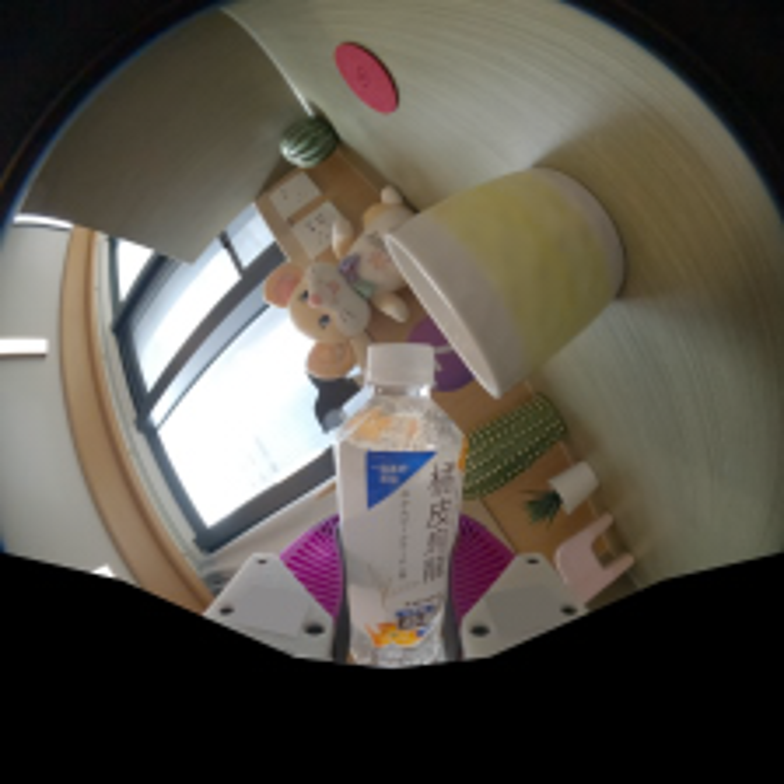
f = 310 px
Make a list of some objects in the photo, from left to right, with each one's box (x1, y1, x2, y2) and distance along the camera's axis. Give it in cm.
1. plush mouse toy: [262, 189, 413, 378]; 38.1 cm
2. green striped ball: [280, 116, 340, 168]; 34.7 cm
3. yellow white cup: [385, 168, 623, 396]; 9.2 cm
4. purple round object: [410, 318, 472, 392]; 45.4 cm
5. green cactus: [462, 396, 567, 500]; 36.1 cm
6. small potted plant: [528, 462, 598, 525]; 33.4 cm
7. pink plastic stand: [553, 514, 634, 602]; 32.8 cm

